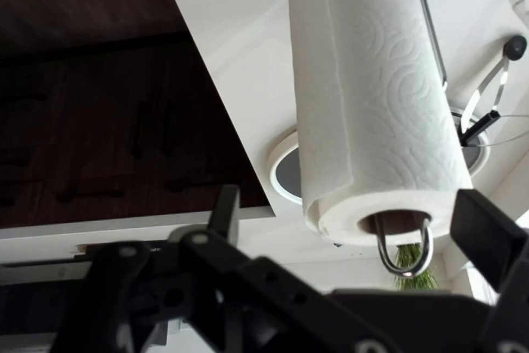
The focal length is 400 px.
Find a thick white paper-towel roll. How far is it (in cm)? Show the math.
Pixel: (382, 86)
Opposite edges: (296, 106), (446, 95)
Apparent size = √((446 − 296)² + (106 − 95)²) = 150 px
Physical size ≈ 9.0 cm
Depth = focal length × physical size / apparent size = 400 × 9.0 / 150 = 24.0 cm
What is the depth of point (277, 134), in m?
0.784
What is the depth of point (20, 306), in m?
1.538
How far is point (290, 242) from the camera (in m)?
1.453
